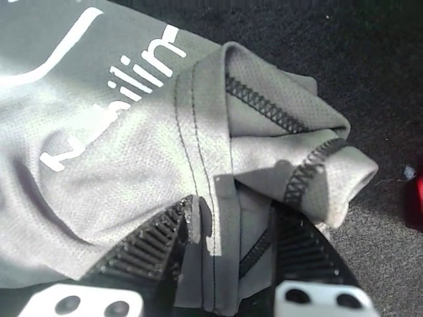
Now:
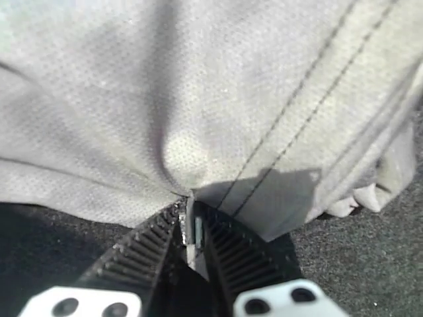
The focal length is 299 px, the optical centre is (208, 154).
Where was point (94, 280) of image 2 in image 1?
on the gripper
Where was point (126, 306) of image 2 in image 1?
on the gripper
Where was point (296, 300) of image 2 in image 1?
on the gripper
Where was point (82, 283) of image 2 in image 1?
on the gripper
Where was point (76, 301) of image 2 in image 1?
on the gripper
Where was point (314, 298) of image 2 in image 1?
on the gripper
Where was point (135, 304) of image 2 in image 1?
on the gripper
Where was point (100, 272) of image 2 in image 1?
on the gripper
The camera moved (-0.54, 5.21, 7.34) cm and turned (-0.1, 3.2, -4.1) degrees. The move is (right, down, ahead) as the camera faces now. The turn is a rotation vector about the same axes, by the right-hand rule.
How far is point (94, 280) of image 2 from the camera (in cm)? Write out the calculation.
In image 1: it moves with the camera, so can't triangulate
Estimated depth: about 8.3 cm
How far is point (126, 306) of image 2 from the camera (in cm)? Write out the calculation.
In image 1: it moves with the camera, so can't triangulate
Estimated depth: about 7.2 cm
